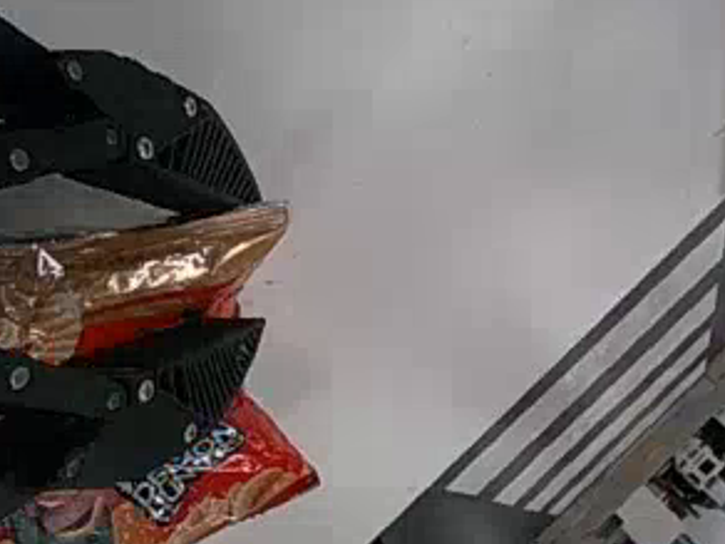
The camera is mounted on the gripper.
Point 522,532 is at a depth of 5.07 m.
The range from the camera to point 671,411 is 5.65 m.
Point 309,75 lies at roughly 0.22 m from the camera.
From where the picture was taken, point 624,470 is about 5.93 m away.
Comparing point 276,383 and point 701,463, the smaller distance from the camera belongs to point 276,383.
